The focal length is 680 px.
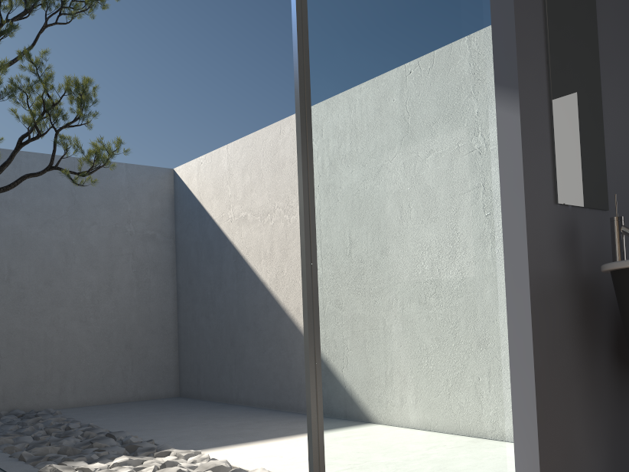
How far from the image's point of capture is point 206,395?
741 centimetres

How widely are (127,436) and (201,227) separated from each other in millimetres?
3176

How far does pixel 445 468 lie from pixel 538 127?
1253 mm

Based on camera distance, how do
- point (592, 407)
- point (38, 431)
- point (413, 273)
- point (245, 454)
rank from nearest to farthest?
point (413, 273), point (592, 407), point (245, 454), point (38, 431)

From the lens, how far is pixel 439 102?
236 centimetres

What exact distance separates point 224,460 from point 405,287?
216cm

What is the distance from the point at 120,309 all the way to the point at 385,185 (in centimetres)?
606

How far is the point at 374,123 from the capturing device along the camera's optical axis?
2.16 m

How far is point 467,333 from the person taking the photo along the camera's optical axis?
2.32 m

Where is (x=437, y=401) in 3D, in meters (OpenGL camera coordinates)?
(0.40, -0.54, -2.18)

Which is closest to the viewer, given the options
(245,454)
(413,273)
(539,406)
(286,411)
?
(413,273)

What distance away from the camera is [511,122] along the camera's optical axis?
2475 mm

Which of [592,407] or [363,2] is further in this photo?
[592,407]

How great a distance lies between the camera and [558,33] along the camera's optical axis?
2.64 m

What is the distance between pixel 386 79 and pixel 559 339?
1.12m

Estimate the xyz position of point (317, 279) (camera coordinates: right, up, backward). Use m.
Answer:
(0.01, -0.12, -1.92)

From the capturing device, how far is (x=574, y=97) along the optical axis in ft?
8.74

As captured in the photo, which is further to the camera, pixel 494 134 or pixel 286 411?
pixel 286 411

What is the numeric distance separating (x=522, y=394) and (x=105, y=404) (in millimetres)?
5942

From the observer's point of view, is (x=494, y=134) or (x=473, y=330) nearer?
(x=473, y=330)

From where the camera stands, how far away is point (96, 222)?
7585 millimetres

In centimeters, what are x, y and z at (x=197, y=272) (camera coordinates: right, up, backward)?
(-133, -42, -769)

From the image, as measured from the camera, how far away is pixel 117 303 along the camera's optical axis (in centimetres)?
760
